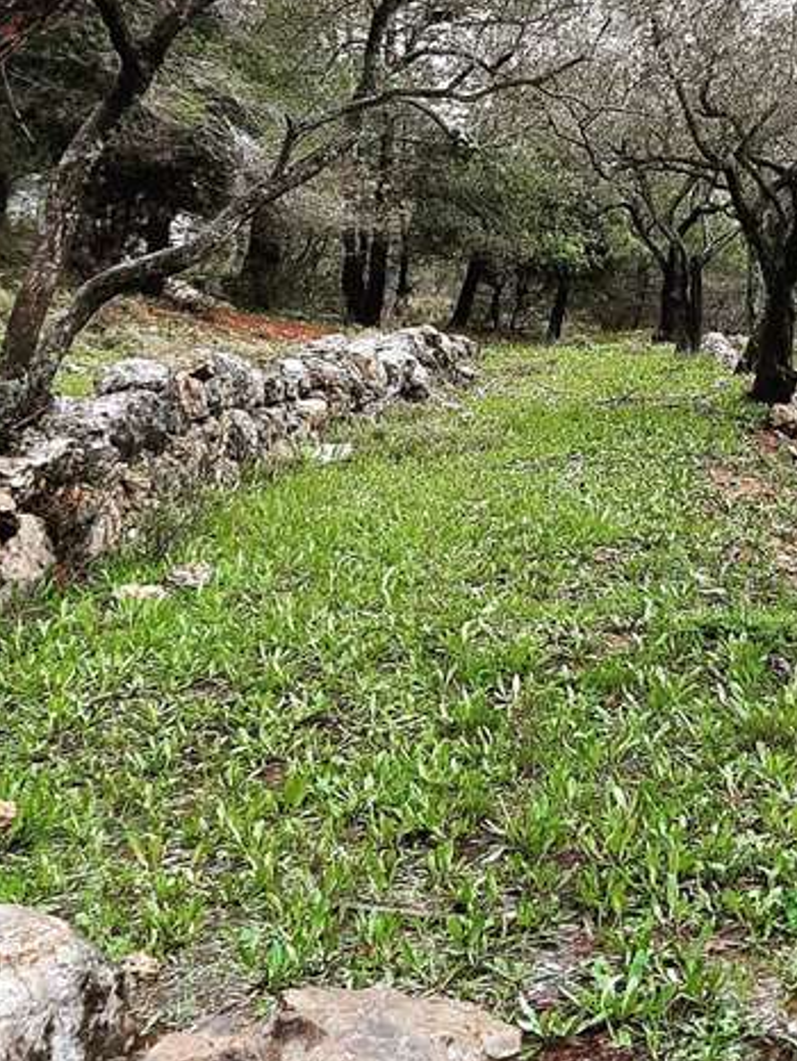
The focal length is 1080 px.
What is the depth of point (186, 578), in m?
7.043
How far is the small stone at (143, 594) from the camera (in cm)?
657.8
